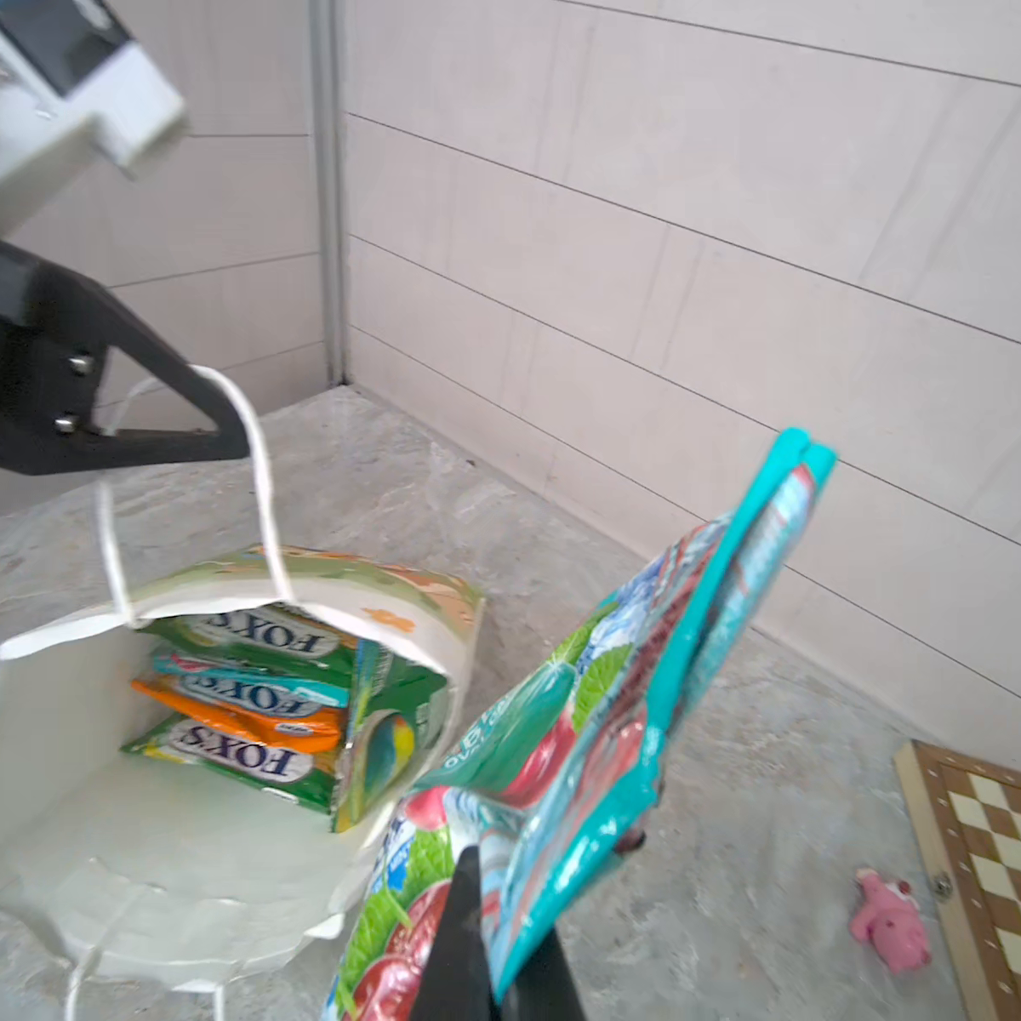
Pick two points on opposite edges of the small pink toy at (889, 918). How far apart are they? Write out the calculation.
Real span ≈ 4.9 cm
Edge pixels: (850, 930), (917, 910)
Span in the image = √((917 - 850)² + (930 - 910)²) = 70 px
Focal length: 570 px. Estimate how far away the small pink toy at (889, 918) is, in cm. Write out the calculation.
Depth = focal length · real span / span in the image = 570 · 4.9 / 70 = 39.9 cm
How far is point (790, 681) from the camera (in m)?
0.60
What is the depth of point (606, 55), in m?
0.52
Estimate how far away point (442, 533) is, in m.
0.68
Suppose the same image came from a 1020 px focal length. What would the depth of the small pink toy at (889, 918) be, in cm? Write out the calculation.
Depth = focal length · real span / span in the image = 1020 · 4.9 / 70 = 71.4 cm
